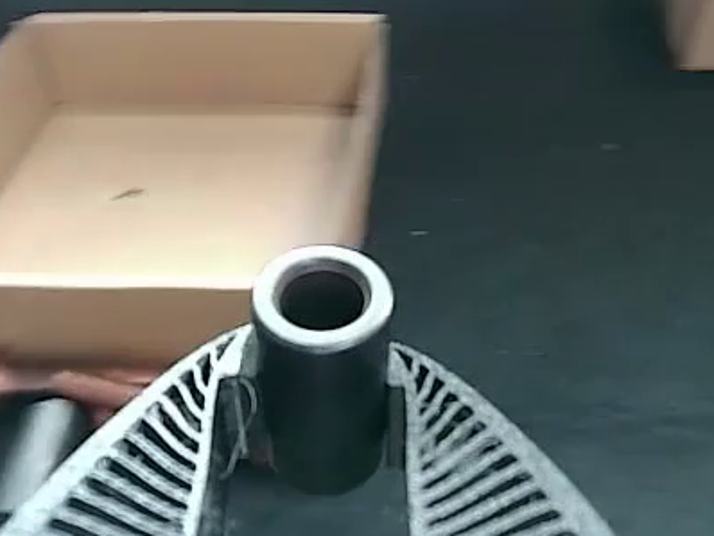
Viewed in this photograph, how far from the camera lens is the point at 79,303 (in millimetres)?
238

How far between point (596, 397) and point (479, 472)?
6.23 inches

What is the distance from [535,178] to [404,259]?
6.9 centimetres

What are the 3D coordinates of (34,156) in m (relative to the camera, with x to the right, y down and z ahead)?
(-0.137, -0.047, 0.343)

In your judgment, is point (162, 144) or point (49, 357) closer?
point (49, 357)

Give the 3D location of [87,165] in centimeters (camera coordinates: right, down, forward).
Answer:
(-11.3, -4.3, 33.9)

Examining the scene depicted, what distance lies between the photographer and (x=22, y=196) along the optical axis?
325mm

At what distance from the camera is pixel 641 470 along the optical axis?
23.2cm

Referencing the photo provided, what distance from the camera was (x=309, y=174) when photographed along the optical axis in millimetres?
326

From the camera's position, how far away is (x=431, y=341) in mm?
269

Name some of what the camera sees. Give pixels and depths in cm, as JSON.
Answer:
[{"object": "dark sleeve", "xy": [320, 414], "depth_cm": 11.8}]

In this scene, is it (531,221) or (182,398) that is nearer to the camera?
(182,398)

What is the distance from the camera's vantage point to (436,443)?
0.109 metres

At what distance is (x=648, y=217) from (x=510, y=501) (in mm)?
231

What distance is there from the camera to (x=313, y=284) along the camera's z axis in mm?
124

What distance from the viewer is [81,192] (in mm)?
326

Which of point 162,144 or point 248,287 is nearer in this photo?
point 248,287

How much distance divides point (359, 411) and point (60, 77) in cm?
28.8
